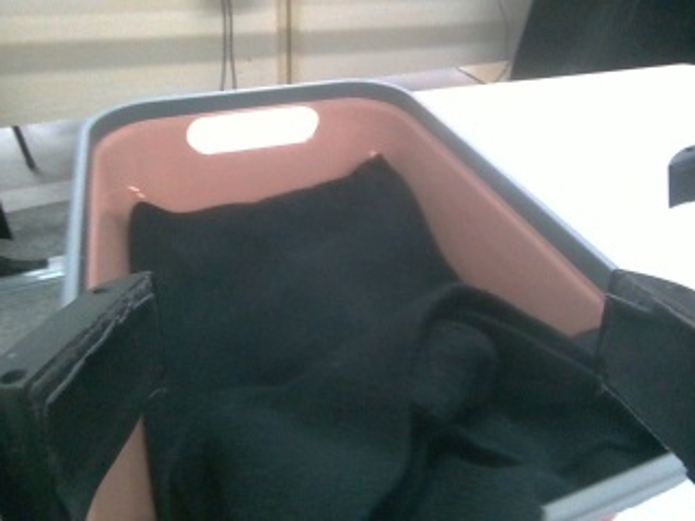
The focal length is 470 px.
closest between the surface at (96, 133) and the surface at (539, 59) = surface at (96, 133)
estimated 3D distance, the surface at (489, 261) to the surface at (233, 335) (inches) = 5
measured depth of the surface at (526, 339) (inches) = 8
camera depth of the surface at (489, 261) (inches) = 10
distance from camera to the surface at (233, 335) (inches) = 9
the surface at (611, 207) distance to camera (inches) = 15
